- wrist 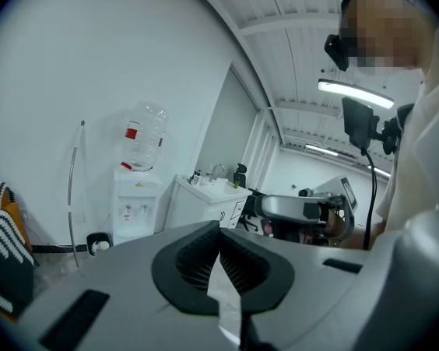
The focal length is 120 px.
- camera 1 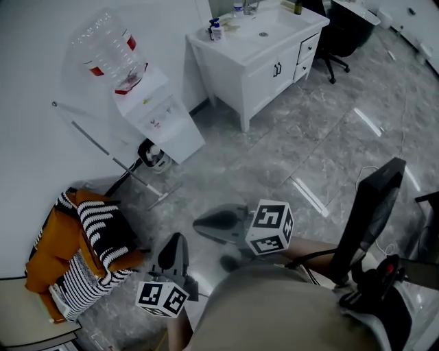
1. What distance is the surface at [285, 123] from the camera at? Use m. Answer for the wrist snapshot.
3.48 meters
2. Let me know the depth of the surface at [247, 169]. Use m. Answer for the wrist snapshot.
2.79 meters
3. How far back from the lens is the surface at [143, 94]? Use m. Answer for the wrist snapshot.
0.69 meters
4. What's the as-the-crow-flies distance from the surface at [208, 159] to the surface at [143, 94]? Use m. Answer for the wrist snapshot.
1.17 meters
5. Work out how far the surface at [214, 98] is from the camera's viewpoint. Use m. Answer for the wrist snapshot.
1.26 meters
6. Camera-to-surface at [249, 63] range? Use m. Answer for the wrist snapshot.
1.47 meters
